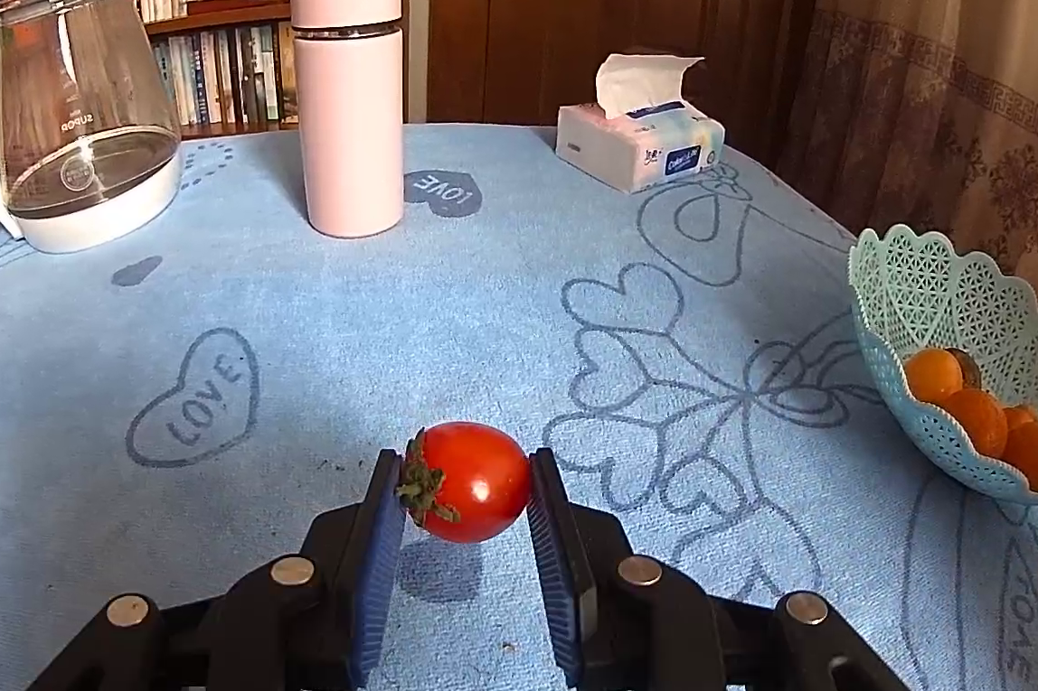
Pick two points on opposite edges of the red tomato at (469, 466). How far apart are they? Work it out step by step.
True size ≈ 2.5 cm
Opposite edges: (452, 541), (479, 424)
Apparent size = √((479 - 452)² + (541 - 424)²) = 120 px
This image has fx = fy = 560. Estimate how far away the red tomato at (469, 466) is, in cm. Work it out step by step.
Depth = focal length × true size / apparent size = 560 × 2.5 / 120 = 11.7 cm
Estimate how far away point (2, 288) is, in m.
0.27
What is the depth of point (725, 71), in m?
1.01
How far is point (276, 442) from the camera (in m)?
0.21
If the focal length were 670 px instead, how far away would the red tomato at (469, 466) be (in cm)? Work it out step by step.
Depth = focal length × true size / apparent size = 670 × 2.5 / 120 = 14.0 cm
